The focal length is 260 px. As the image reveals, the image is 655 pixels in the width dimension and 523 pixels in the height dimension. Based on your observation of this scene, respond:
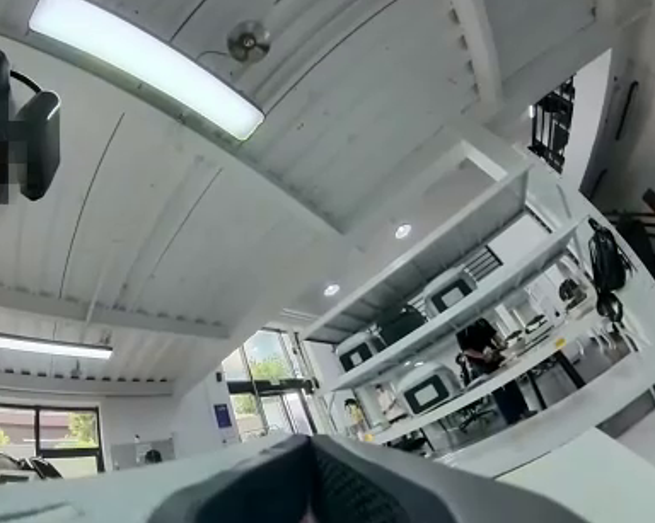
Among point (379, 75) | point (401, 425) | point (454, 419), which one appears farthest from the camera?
point (454, 419)

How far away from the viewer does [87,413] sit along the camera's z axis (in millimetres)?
2518

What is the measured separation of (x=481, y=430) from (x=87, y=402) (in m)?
6.14

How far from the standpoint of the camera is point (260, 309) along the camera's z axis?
118.52 inches

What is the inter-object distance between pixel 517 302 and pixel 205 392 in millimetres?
8594

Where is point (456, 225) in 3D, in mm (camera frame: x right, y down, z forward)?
(786, -235, 1525)

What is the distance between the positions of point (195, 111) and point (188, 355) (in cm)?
346.3

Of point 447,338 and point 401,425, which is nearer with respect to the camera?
point 401,425

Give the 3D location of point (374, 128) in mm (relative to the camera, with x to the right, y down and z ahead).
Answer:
(397, -1126, 2111)

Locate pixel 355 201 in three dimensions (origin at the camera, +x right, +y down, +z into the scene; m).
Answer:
(0.288, -0.613, 2.658)

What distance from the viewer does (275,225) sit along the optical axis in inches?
96.46

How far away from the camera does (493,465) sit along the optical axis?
91.4cm

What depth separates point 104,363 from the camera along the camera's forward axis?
266.7 cm

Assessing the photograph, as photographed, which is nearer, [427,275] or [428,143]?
[427,275]

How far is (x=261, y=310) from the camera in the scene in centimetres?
299.3

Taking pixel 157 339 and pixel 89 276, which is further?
pixel 157 339

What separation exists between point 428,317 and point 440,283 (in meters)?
0.24

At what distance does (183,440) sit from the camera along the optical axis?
10.465 ft

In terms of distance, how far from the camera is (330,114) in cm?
187.6

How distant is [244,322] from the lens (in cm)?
309.3

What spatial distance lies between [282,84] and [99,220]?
1653 mm

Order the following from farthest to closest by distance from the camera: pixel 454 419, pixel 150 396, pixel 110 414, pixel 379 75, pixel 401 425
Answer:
1. pixel 454 419
2. pixel 150 396
3. pixel 110 414
4. pixel 379 75
5. pixel 401 425

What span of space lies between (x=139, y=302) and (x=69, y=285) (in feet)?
2.41
